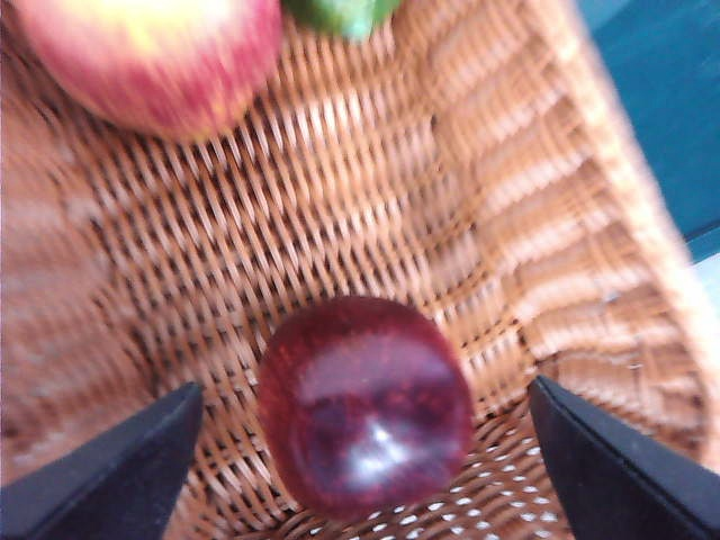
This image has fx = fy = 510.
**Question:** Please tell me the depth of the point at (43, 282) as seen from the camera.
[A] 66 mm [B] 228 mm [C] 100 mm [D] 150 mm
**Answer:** D

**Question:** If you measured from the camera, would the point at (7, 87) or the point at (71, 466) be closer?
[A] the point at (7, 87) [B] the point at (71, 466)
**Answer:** B

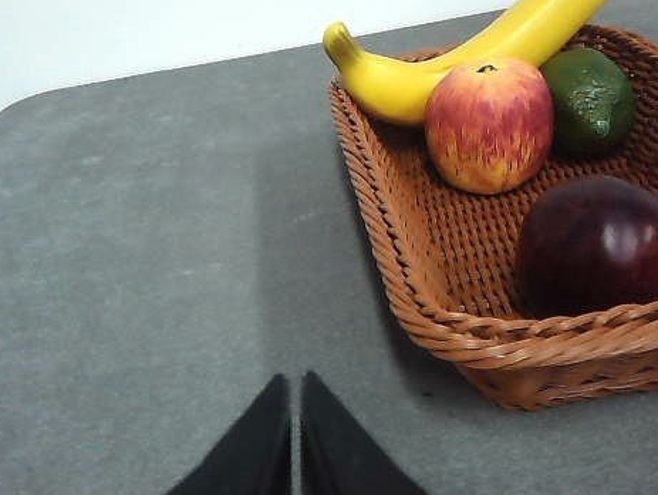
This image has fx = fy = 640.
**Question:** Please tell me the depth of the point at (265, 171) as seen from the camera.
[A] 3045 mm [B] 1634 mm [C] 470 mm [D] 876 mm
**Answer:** C

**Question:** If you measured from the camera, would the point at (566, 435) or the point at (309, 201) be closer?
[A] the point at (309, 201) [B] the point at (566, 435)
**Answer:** B

